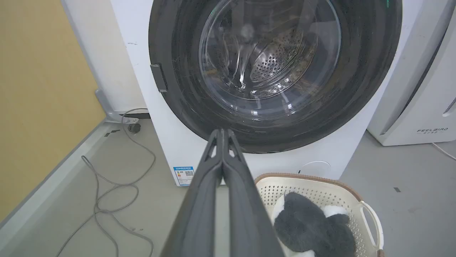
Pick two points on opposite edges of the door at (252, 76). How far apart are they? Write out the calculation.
True span ≈ 48.5 cm
Endpoints: (153, 76), (384, 76)
Apparent span = 384 − 153 = 231 px
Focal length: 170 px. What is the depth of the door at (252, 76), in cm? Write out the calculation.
Depth = focal length × true span / apparent span = 170 × 48.5 / 231 = 35.7 cm
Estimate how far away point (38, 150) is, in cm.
66.5
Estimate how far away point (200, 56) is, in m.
0.394
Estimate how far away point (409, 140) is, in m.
0.734
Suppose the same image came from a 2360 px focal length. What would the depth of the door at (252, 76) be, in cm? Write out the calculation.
Depth = focal length × true span / apparent span = 2360 × 48.5 / 231 = 495.5 cm
